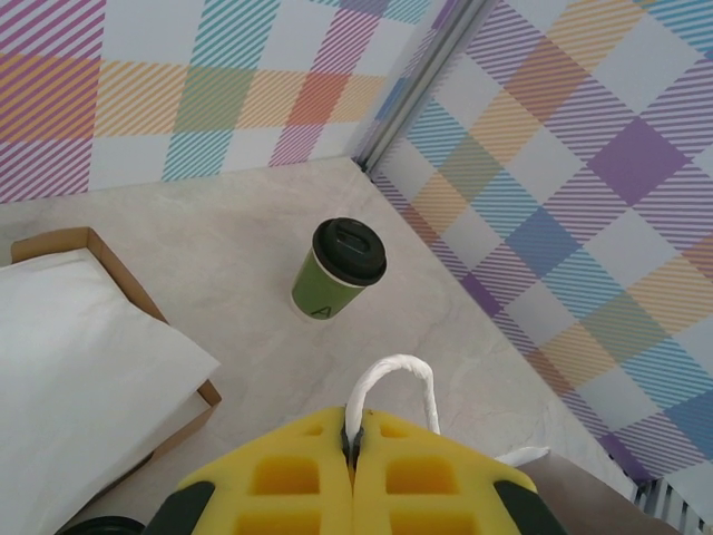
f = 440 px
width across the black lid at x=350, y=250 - 86 mm
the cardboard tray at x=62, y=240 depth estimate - 394 mm
